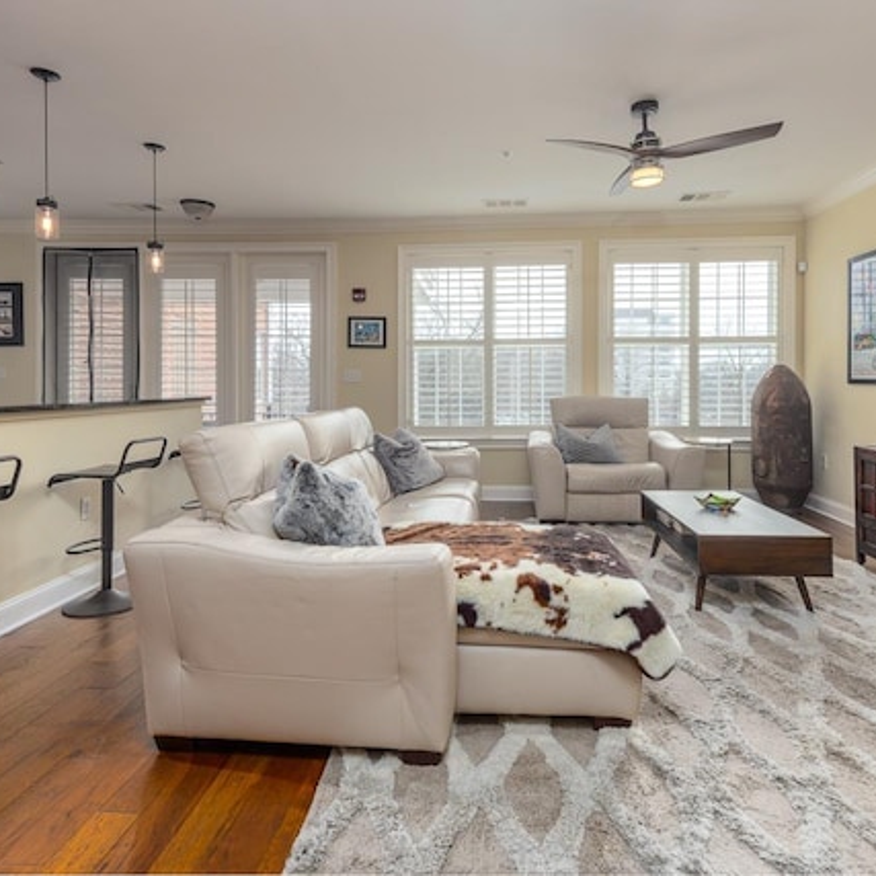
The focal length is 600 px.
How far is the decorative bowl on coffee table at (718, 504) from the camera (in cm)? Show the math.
Endpoints: (695, 498), (741, 499)
Physical span ≈ 24.6 cm
Span in pixels = √((741 - 695)² + (499 - 498)²) = 46 px
Depth = focal length × physical span / span in pixels = 600 × 24.6 / 46 = 320.9 cm
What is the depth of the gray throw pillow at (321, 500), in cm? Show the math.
Endpoints: (272, 523), (381, 523)
Physical span ≈ 34.5 cm
Span in pixels = 381 - 272 = 109 px
Depth = focal length × physical span / span in pixels = 600 × 34.5 / 109 = 189.9 cm
